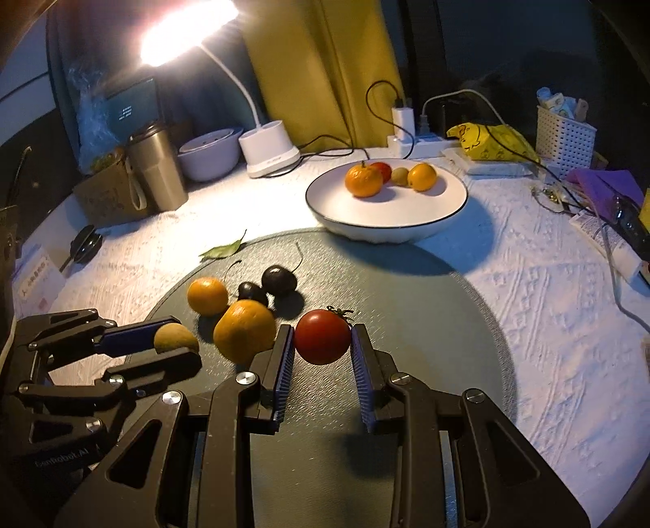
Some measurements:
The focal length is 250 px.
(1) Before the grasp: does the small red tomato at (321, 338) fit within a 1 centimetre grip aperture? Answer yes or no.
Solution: no
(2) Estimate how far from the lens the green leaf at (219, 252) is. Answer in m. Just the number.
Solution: 0.268
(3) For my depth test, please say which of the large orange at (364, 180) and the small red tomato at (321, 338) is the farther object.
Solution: large orange
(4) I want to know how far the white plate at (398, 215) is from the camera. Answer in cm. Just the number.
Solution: 25.2
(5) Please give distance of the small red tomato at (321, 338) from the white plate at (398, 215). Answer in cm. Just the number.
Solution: 18.4
